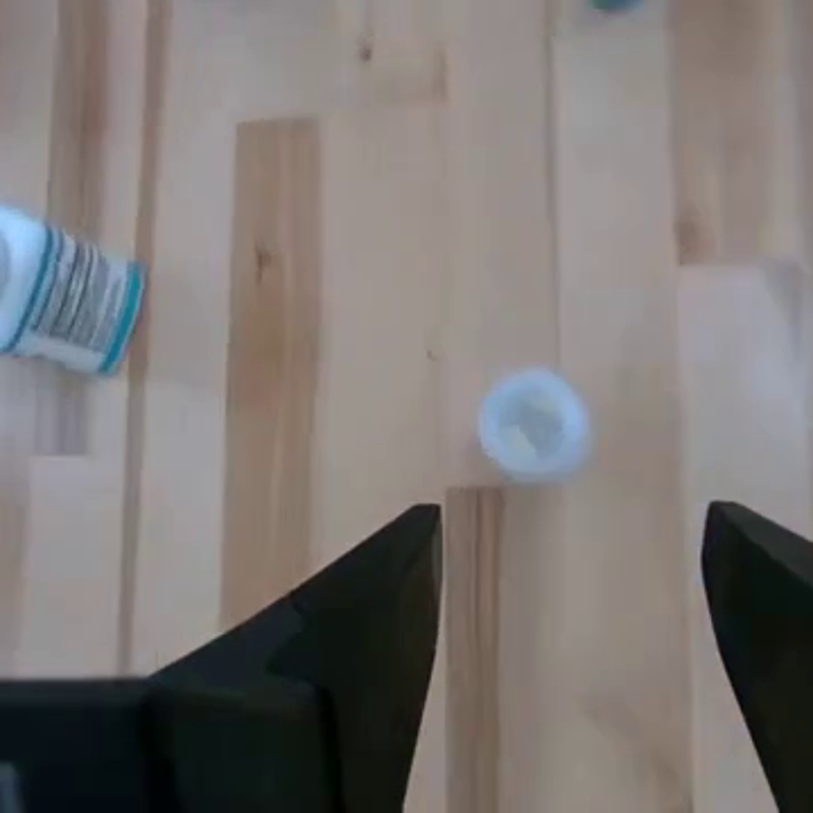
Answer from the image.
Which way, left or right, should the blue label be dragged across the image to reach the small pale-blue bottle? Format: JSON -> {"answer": "right"}
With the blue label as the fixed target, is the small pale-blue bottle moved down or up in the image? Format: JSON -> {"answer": "up"}
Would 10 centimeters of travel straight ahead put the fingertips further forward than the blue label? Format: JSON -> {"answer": false}
